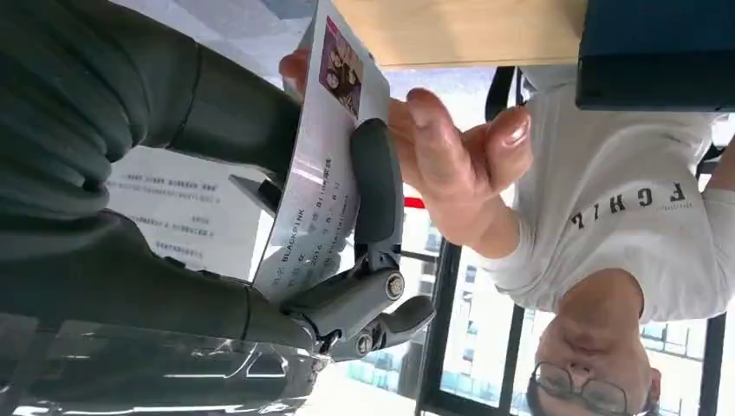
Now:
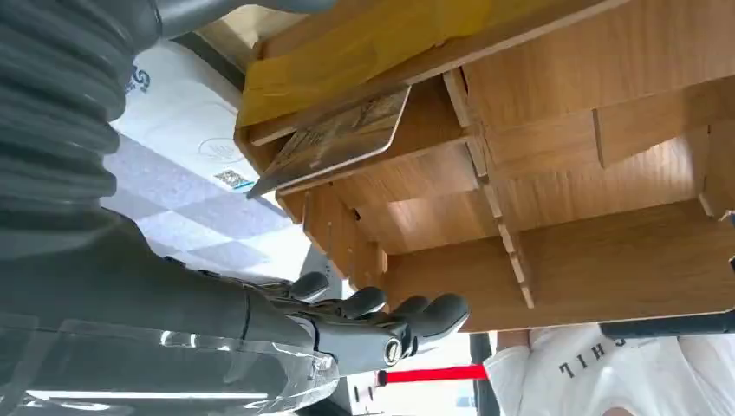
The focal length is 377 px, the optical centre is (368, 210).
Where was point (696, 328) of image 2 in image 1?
[685, 106]
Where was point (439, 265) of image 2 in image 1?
out of view
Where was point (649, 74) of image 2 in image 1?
out of view
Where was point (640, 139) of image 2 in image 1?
out of view
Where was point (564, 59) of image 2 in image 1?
out of view
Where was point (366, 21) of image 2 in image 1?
out of view
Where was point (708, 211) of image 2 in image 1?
out of view
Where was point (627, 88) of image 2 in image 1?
out of view
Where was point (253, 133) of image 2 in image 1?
out of view
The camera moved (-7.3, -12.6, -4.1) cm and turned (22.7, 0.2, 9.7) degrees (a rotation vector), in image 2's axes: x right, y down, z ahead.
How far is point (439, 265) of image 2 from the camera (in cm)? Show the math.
In image 1: out of view, so can't triangulate
Depth ~ 26.7 cm
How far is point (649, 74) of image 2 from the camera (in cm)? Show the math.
In image 1: out of view, so can't triangulate
Depth ~ 14.4 cm
